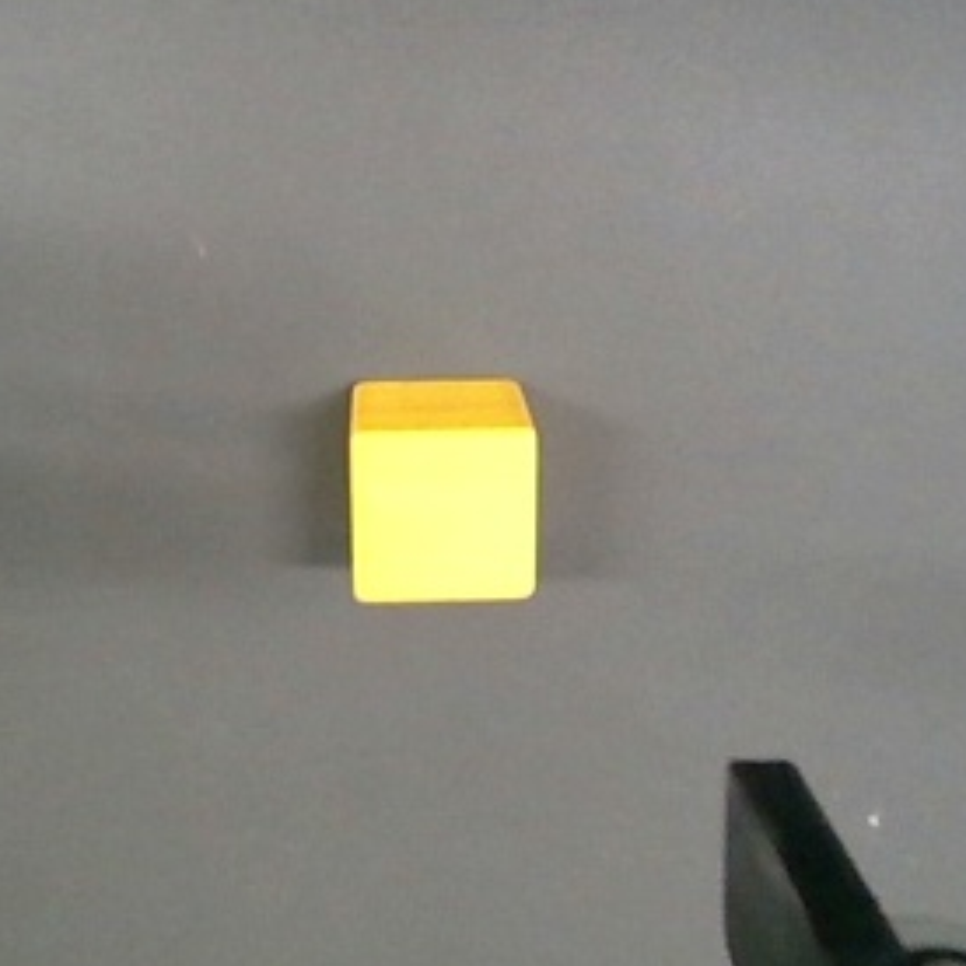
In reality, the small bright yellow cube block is 5.1 centimeters wide.
